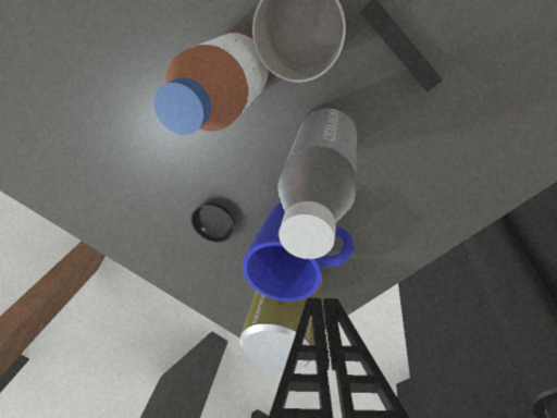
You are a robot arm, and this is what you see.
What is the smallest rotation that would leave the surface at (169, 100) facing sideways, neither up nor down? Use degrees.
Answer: 90
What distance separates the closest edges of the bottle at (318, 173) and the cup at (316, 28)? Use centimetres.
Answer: 3
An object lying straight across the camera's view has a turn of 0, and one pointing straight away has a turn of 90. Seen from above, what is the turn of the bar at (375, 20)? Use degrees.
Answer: 42
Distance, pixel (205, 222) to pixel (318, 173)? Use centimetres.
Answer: 23
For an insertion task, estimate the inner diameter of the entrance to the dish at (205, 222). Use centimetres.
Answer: 5
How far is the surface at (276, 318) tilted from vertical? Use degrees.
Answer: 0
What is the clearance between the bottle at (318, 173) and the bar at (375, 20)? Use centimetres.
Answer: 6
